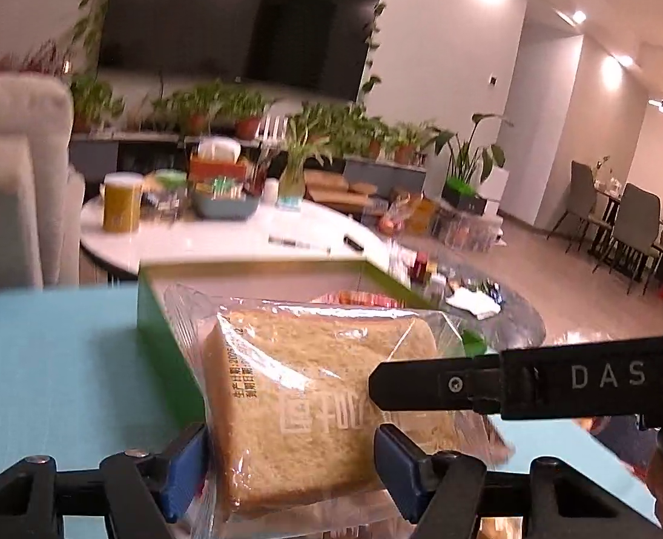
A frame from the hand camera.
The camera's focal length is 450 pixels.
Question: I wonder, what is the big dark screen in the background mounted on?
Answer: The wall

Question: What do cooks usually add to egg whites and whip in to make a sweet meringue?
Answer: Sugar

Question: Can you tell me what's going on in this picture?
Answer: A gripper holds a clear-wrapped piece of bread in front of an open green box, with a living room full of potted plants behind it.

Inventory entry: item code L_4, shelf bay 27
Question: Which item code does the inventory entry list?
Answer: L_4

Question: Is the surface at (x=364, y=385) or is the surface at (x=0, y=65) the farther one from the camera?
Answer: The surface at (x=0, y=65).

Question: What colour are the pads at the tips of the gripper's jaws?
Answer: The pads are dark blue.

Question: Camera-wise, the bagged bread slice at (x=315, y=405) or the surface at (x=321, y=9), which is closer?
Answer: The bagged bread slice at (x=315, y=405).

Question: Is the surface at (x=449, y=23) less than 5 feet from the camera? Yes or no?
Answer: No.

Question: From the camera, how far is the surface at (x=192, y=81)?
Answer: ~8 feet.

